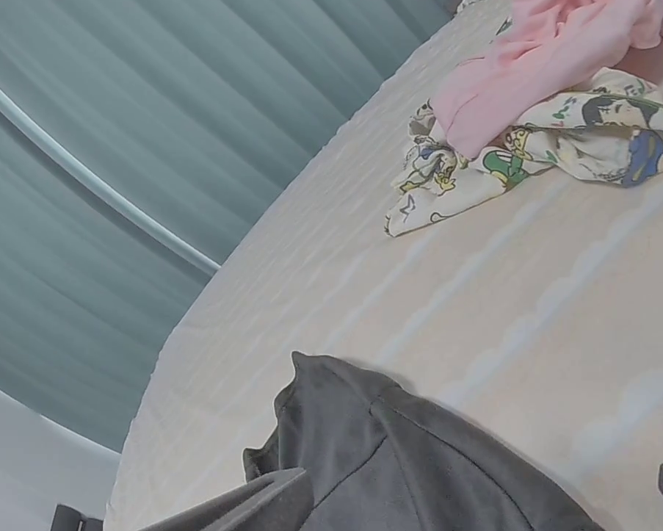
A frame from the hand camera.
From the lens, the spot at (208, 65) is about 139.3cm away.
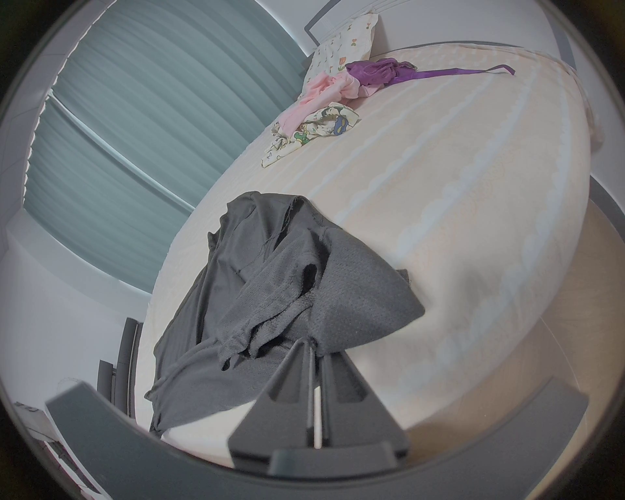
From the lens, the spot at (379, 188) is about 16.3cm away.
